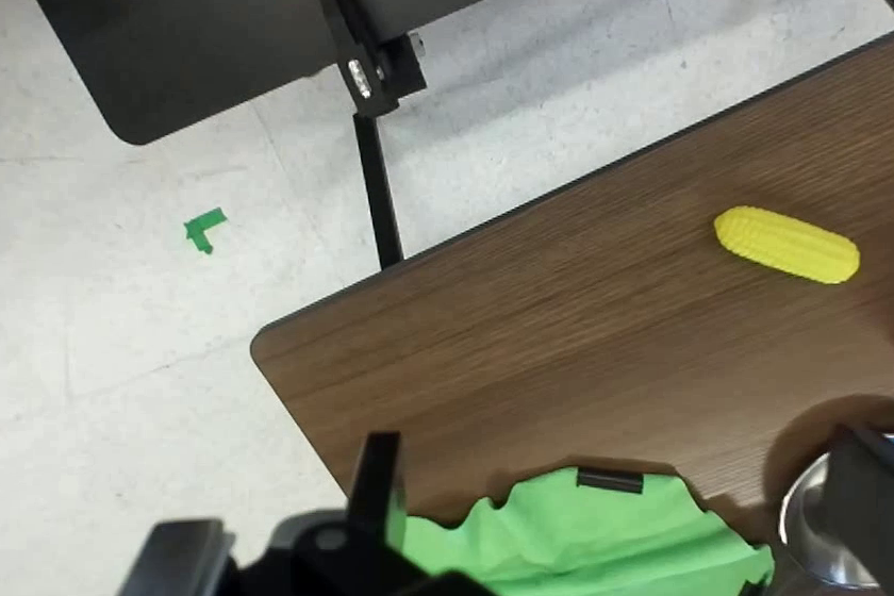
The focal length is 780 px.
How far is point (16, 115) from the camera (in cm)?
119.8
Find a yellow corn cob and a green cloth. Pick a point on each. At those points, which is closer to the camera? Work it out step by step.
Yellow corn cob: at (763, 235), depth ≈ 46.4 cm
Green cloth: at (601, 558), depth ≈ 62.0 cm
Comparison: 46.4 < 62.0
Closer to the camera: yellow corn cob
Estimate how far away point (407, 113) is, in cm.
112.9
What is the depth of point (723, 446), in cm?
56.4
